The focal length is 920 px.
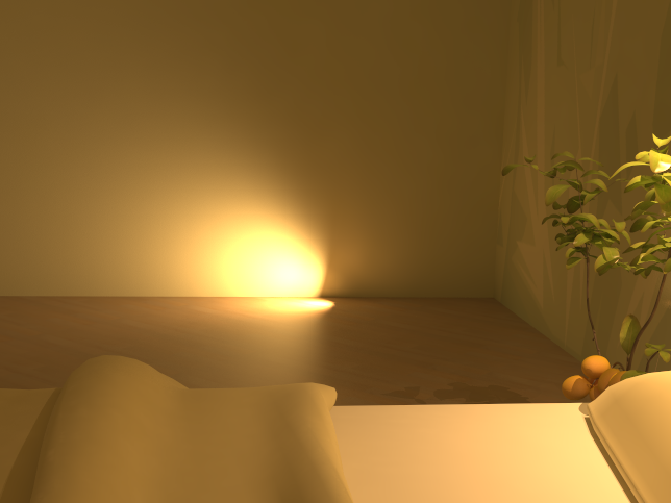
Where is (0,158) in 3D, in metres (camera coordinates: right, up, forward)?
(-1.54, 0.42, 4.29)

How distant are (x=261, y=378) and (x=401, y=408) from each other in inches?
60.2

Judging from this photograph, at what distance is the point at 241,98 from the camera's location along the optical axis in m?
4.38

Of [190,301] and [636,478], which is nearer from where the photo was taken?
[636,478]

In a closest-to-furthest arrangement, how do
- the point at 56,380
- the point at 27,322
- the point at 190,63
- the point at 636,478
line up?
the point at 636,478 < the point at 56,380 < the point at 27,322 < the point at 190,63

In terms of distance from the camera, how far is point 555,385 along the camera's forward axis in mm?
3187

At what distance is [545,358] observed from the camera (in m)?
3.53

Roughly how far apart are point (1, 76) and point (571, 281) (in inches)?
105

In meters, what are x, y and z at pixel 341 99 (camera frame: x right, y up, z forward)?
(0.03, 0.72, 4.43)

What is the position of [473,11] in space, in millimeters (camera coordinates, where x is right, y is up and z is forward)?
(658, 1139, 4434)

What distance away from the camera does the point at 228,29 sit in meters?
4.32

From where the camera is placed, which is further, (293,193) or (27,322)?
(293,193)

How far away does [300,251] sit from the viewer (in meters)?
4.52

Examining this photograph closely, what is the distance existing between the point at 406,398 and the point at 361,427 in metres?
1.43

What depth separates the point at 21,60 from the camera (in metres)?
4.24

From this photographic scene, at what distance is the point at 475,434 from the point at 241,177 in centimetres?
301

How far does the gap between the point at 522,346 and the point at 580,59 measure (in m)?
1.14

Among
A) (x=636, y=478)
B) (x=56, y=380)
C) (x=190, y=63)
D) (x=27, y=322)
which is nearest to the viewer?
(x=636, y=478)

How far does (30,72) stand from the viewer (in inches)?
167

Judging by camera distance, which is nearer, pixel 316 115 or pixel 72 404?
pixel 72 404

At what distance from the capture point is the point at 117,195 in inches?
173

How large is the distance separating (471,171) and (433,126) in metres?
0.29

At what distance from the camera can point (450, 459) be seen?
1463 millimetres
